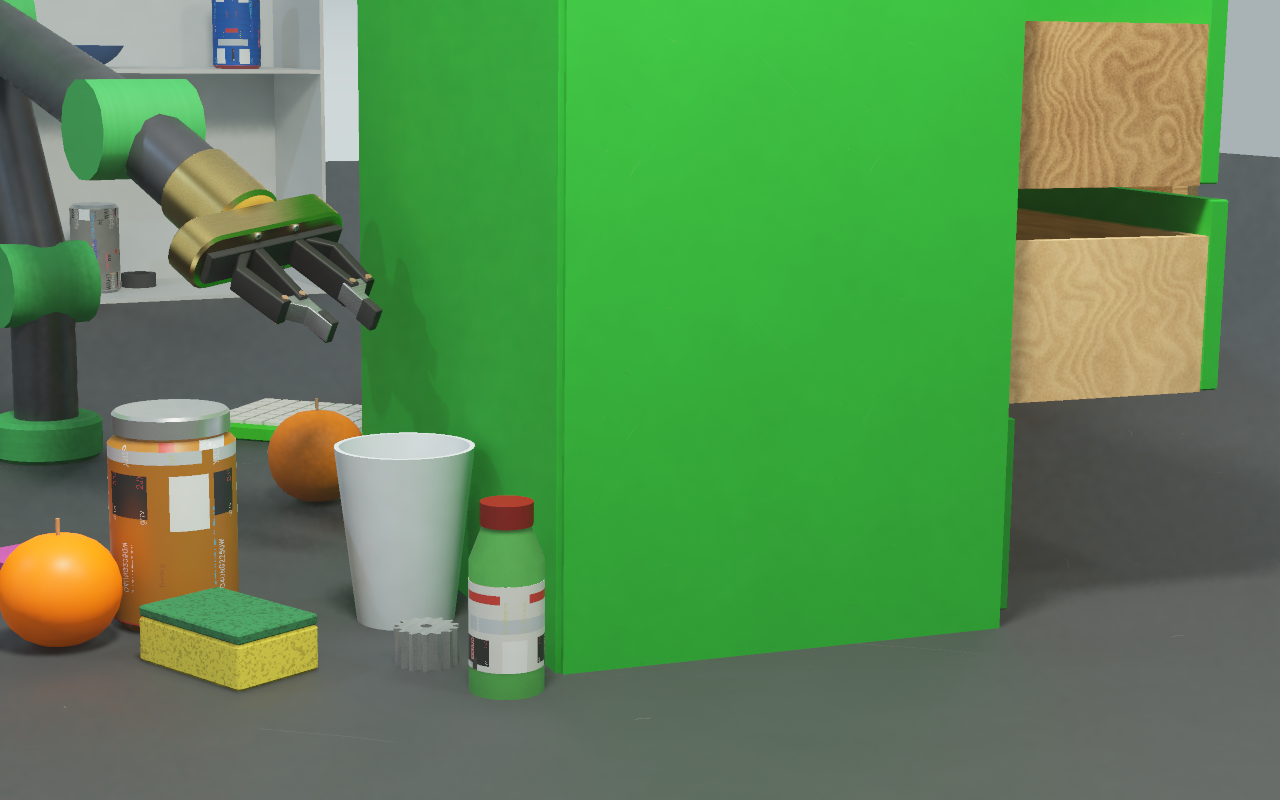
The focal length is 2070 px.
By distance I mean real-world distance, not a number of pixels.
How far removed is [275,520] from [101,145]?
31.8cm

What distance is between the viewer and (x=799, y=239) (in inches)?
47.39

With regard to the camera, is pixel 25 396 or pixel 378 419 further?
pixel 25 396

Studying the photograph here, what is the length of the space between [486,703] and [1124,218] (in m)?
0.573

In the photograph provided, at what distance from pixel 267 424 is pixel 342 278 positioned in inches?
19.98

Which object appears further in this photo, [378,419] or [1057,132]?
[378,419]

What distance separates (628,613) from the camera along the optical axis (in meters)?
1.203

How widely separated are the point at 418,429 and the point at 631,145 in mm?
366

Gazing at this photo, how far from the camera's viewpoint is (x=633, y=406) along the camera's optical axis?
3.879ft

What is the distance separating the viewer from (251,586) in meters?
1.376

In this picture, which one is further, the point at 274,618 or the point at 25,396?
the point at 25,396

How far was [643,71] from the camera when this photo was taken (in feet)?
3.777

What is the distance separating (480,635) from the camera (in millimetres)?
1145

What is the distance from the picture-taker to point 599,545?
118.9 cm

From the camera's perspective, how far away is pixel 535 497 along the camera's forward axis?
121.3 centimetres

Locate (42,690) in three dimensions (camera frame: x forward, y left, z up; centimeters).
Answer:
(115.4, 33.3, -16.2)

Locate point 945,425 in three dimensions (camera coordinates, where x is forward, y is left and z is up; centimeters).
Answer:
(126.1, -18.6, -1.6)
